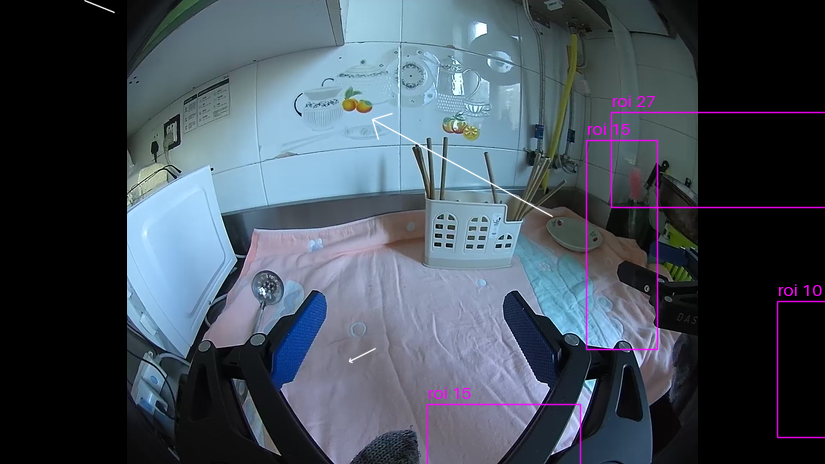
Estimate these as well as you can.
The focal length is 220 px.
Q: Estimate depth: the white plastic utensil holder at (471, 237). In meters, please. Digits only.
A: 0.402
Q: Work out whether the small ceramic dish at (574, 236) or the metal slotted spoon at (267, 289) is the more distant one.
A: small ceramic dish
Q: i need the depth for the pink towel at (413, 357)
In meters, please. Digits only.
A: 0.256
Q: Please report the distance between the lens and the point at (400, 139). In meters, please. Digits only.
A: 0.458
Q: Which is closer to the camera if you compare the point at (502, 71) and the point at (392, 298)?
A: point at (392, 298)
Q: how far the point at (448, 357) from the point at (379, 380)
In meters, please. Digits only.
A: 0.095
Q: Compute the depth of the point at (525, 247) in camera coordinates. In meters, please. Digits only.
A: 0.507
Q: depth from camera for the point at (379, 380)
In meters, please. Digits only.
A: 0.222
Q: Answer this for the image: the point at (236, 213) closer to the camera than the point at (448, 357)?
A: no
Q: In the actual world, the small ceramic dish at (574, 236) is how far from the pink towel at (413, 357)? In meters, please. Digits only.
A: 0.570
